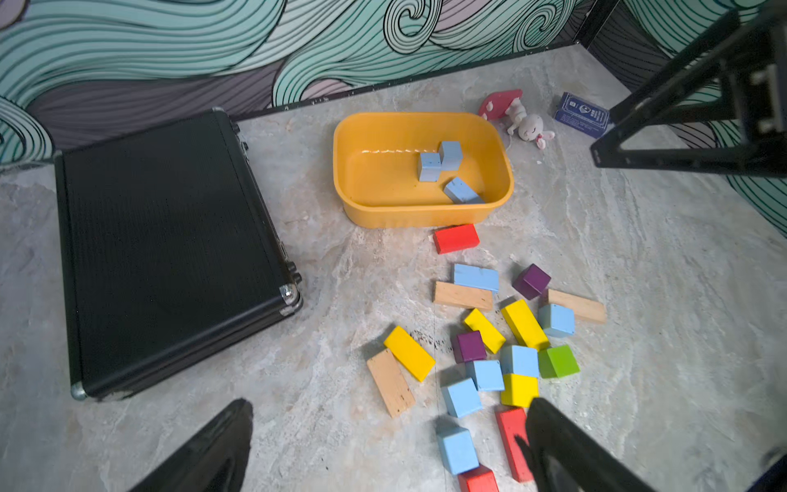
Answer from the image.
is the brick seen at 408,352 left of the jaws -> no
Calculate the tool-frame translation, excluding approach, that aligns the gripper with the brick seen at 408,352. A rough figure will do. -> right: 0.02 m; down: 0.16 m
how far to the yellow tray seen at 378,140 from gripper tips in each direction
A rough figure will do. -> left: 0.02 m; up: 0.03 m; forward: 0.41 m
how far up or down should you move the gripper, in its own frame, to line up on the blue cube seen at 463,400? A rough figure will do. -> down: 0.18 m
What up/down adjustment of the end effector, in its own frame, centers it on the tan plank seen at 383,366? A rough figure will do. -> down: 0.15 m
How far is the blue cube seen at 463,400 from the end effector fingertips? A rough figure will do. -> about 0.24 m
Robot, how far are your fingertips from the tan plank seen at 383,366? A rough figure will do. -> about 0.22 m
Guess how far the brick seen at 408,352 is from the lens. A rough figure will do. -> about 0.33 m
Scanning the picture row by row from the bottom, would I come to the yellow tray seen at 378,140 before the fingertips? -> no
